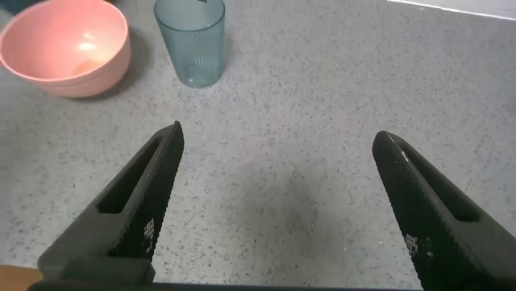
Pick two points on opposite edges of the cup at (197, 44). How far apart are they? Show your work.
Real span ≈ 7.1 cm
Edge pixels: (165, 44), (222, 44)
Span in pixels = 222 − 165 = 57 px
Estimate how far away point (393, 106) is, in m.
0.41
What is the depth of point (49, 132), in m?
0.34
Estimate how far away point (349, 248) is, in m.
0.31
